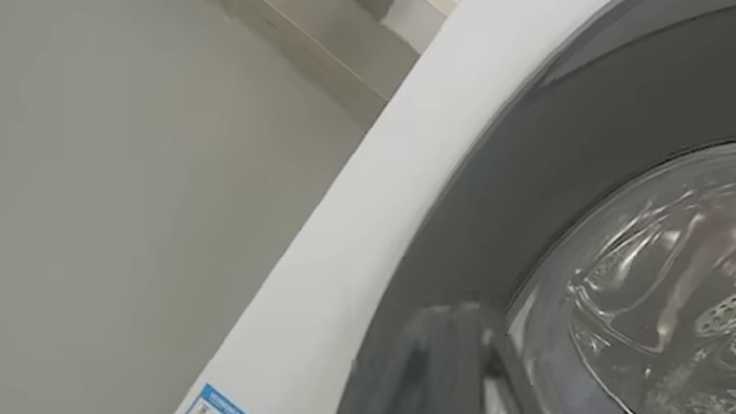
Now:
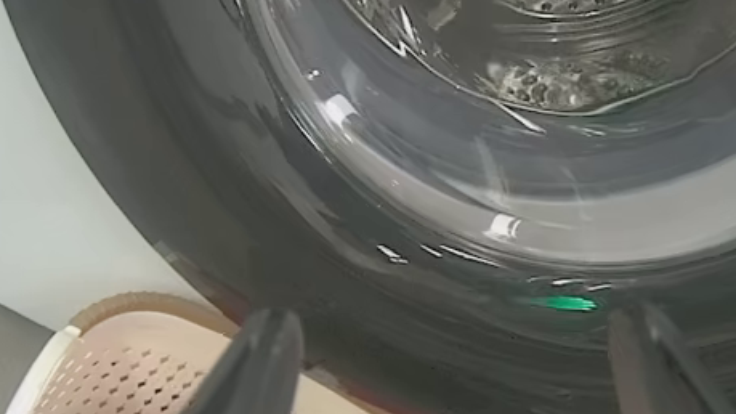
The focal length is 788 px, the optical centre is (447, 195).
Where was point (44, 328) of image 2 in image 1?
out of view
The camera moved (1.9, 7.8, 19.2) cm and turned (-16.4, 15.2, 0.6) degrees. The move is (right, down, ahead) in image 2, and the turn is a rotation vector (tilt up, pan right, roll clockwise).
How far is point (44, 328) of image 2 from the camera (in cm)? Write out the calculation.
Match in image 1: out of view, so can't triangulate
Depth by eye ≈ 54.9 cm
